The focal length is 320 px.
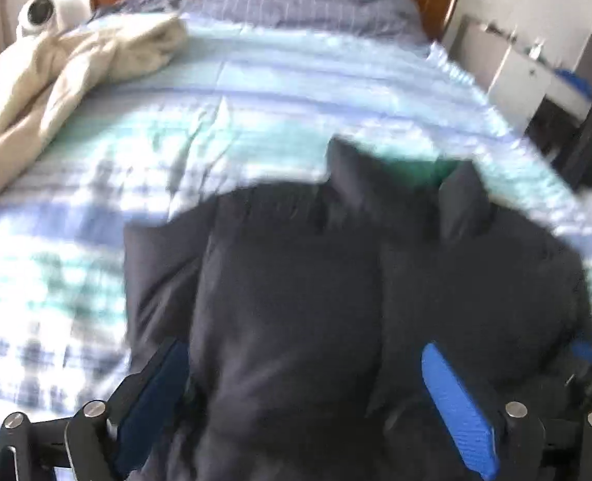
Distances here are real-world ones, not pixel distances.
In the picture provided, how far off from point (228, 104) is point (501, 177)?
466 millimetres

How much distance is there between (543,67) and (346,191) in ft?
5.706

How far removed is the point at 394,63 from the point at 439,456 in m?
0.974

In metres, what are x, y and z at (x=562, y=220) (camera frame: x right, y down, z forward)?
(0.446, -0.040, 0.400)

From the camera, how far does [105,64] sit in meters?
0.404

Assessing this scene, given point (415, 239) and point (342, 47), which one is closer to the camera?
point (415, 239)

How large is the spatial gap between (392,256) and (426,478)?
172 mm

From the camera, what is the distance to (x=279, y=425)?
6.09 inches

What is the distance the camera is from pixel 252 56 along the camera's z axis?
64.0 cm

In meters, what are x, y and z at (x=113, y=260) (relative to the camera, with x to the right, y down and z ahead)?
(-0.146, 0.015, 0.225)

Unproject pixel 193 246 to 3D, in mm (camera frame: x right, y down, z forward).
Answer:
(-76, 4, 228)

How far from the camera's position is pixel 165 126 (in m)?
0.368

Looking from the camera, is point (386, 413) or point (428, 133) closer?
point (386, 413)

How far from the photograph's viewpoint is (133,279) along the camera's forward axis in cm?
20.1

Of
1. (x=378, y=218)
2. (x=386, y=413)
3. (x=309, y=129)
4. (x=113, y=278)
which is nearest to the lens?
(x=386, y=413)

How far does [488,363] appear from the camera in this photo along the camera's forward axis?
0.201 meters

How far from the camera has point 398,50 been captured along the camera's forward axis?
0.946 meters

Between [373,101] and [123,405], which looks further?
[373,101]

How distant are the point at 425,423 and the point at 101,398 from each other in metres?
0.205

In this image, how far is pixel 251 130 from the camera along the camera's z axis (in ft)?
1.311

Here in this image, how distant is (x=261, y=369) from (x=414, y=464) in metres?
0.110

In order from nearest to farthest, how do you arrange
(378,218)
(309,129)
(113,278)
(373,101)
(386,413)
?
(386,413) < (113,278) < (378,218) < (309,129) < (373,101)

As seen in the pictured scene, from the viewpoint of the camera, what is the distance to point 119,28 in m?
0.522
